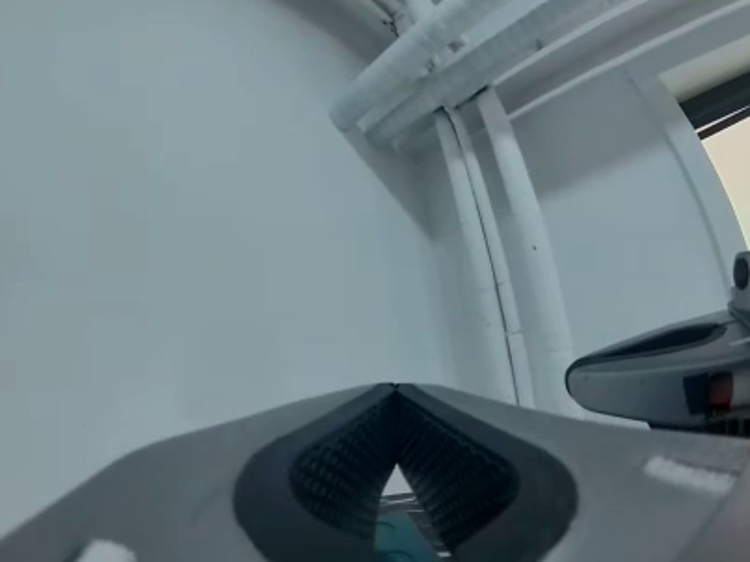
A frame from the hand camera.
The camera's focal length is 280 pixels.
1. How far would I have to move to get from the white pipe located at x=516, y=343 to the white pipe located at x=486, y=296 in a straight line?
about 167 mm
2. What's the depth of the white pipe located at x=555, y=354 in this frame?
about 669 mm
